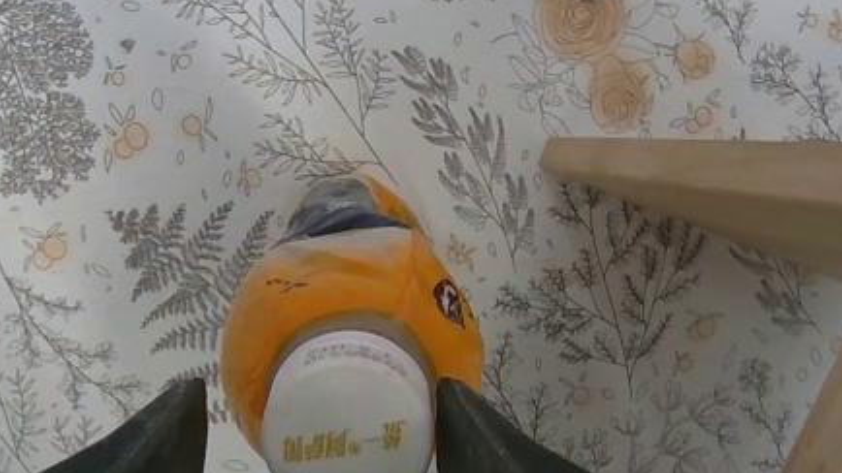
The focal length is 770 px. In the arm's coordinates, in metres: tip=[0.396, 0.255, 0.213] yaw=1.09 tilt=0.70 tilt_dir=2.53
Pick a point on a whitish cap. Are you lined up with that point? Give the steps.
Whitish cap: pixel (346, 419)
Going straight down, the gripper lands at: (319, 395)
Gap right in the picture ≈ 0.003 m
Gap up in the picture ≈ 0.001 m
Picture right, in the arm's axes = (cos(yaw), sin(yaw)) = (cos(1.09), sin(1.09)) = (0.462, 0.887)
Picture up, in the arm's axes = (-sin(yaw), cos(yaw)) = (-0.887, 0.462)
Move = gap right × picture right + gap up × picture up = 0.003 × (0.462, 0.887) + 0.001 × (-0.887, 0.462) = (0.000, 0.003) m
Goal = tip + move = (0.396, 0.255) + (0.000, 0.003) = (0.396, 0.258) m
Distance to move = √(0.000² + 0.003²) = 0.003 m
Lined up (within 0.02 m)? 0.003 < 0.02, so yes
